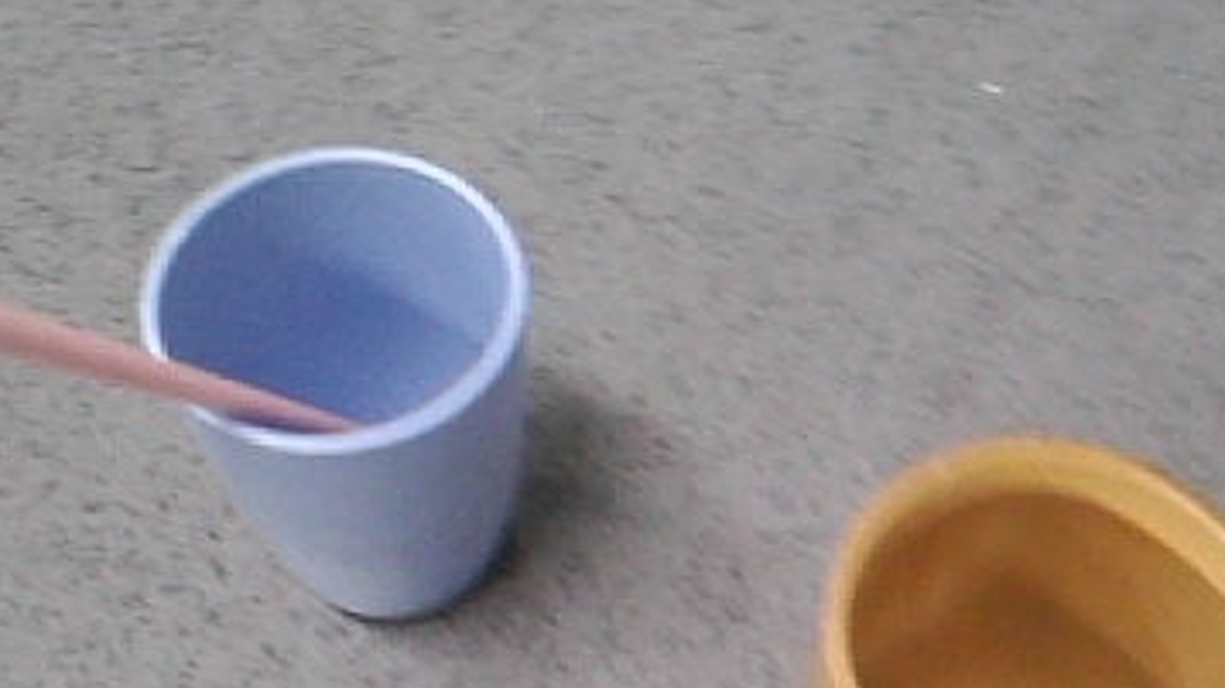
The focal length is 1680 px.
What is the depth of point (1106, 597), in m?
0.331
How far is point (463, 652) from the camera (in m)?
0.428
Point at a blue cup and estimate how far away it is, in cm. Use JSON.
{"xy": [343, 278], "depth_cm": 39.2}
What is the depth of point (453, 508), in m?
0.376
